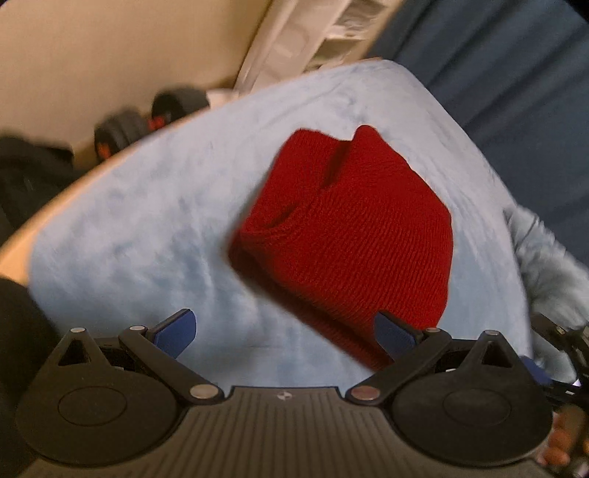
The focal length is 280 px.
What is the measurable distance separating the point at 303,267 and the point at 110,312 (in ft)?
0.549

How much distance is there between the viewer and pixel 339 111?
48.9 centimetres

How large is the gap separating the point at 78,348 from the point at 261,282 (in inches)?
7.56

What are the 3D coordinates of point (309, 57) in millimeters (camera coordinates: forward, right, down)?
(826, 85, -693)

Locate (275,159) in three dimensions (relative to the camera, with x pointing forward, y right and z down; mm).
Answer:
(345, -15, -115)

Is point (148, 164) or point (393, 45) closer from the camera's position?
point (148, 164)

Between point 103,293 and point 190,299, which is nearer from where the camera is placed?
point 103,293

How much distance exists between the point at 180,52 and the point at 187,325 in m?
0.884

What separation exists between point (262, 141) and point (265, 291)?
208mm

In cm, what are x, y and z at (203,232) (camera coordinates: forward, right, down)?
(25.4, -7.9, -1.5)

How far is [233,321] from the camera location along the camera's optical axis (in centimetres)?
23.3

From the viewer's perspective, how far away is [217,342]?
0.221 m

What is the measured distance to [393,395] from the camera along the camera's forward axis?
0.060 metres

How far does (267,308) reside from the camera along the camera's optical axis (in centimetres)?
25.1

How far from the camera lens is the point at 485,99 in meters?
0.881

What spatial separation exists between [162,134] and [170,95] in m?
0.558

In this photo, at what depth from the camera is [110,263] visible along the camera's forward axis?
199 millimetres

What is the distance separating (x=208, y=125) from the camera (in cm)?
32.3

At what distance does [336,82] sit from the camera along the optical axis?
0.557 meters

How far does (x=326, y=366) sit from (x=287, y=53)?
103.4 centimetres

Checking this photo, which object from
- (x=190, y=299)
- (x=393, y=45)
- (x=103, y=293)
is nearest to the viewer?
(x=103, y=293)

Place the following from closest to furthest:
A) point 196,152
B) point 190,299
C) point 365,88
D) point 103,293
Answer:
point 103,293 → point 190,299 → point 196,152 → point 365,88
